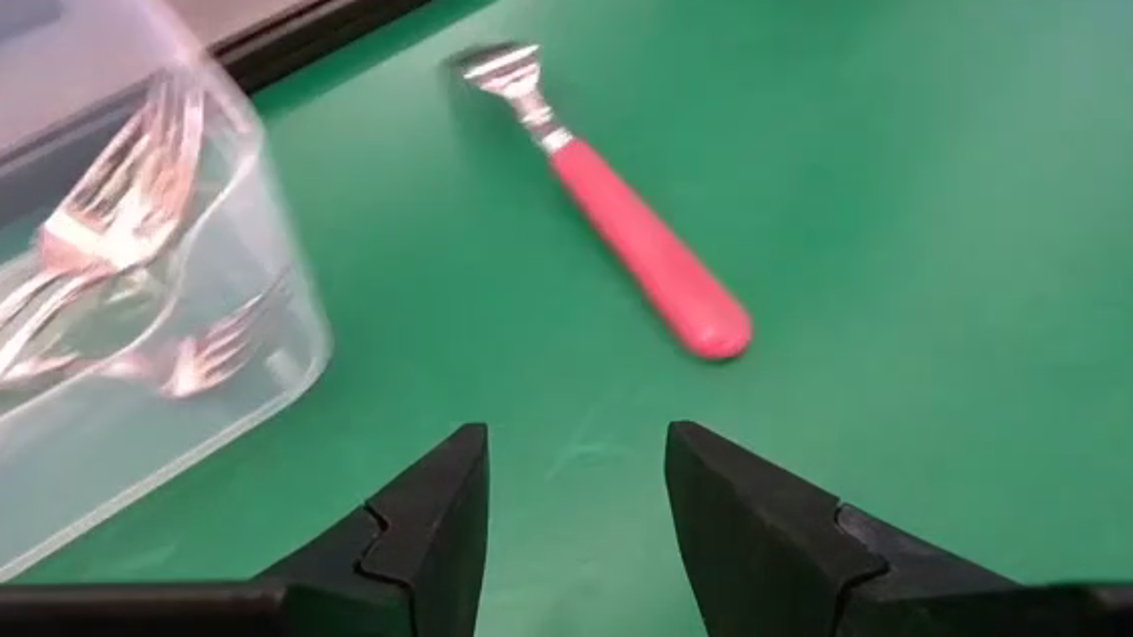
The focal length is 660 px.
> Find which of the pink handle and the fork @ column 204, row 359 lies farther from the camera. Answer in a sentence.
Given the pink handle and the fork @ column 204, row 359, the farther one from the lens is the pink handle.
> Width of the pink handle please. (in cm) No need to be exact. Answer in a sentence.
To fit around the pink handle, the fingers should spread 2 cm.
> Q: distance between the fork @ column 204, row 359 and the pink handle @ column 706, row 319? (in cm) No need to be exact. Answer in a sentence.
As the crow flies, the fork @ column 204, row 359 to the pink handle @ column 706, row 319 is 14 cm.
